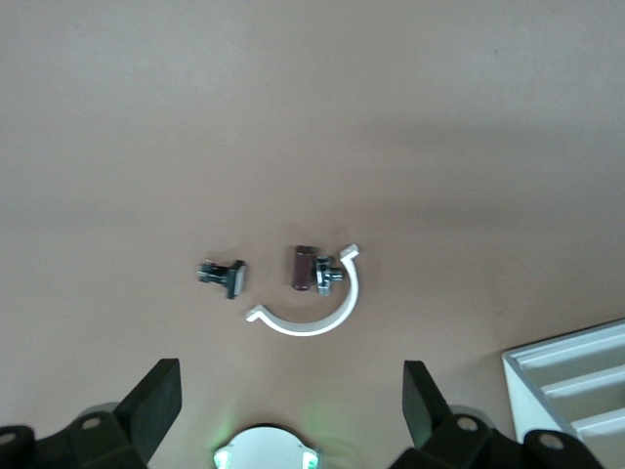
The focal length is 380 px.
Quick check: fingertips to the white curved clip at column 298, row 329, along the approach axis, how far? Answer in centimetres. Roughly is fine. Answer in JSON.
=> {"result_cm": 42}
